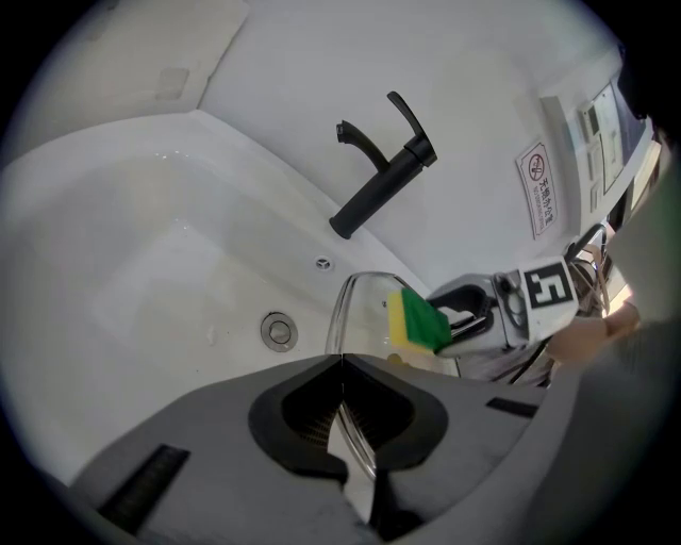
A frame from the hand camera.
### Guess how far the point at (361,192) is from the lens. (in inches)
8.5 inches

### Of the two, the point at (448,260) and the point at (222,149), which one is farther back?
the point at (448,260)

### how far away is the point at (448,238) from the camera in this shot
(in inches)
13.2 inches

